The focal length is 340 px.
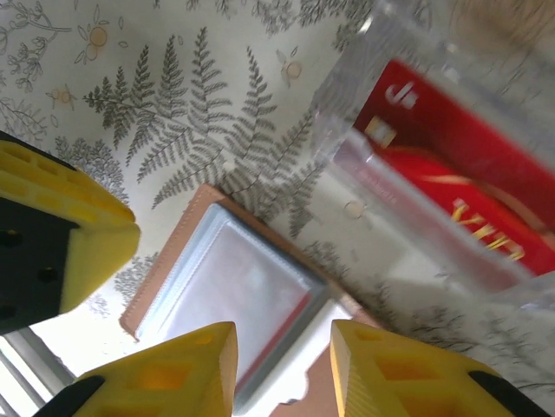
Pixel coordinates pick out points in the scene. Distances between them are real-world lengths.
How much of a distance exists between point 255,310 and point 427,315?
79 mm

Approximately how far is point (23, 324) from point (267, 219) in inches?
4.20

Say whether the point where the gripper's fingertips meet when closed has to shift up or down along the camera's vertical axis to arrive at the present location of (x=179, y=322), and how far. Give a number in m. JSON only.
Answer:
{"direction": "down", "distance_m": 0.025}

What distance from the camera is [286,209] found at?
17.1cm

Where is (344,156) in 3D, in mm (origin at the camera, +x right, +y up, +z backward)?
(30, 24, -157)

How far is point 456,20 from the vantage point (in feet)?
0.46

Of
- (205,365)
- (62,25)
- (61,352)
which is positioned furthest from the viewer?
(61,352)

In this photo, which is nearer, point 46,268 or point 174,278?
point 46,268

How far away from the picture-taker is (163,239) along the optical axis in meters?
0.20

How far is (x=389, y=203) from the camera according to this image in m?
0.15

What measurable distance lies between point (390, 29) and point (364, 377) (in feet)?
0.47

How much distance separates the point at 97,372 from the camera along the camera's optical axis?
0.07 meters

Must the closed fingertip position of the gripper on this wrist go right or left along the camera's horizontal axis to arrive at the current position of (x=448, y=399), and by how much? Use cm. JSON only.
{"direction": "right", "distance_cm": 2.8}

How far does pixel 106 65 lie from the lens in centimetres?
20.0

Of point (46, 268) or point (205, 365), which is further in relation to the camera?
point (46, 268)

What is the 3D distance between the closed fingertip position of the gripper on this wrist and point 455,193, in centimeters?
7.6

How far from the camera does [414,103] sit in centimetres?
11.2

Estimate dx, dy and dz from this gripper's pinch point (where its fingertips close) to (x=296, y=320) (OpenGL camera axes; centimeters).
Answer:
(0.6, -1.7, -6.5)

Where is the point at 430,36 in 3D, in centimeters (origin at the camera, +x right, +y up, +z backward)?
(6.5, 7.4, -14.4)

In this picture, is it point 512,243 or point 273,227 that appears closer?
point 512,243

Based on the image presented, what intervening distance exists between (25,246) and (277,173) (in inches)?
4.20

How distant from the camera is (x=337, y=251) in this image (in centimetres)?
16.4

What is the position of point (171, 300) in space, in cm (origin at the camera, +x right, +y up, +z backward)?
(-5.9, -4.9, -18.2)

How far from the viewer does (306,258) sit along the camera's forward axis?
0.17 m

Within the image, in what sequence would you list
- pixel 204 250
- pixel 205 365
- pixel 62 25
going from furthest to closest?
pixel 62 25 > pixel 204 250 > pixel 205 365

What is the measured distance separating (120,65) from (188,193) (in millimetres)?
87

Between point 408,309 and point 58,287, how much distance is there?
143 mm
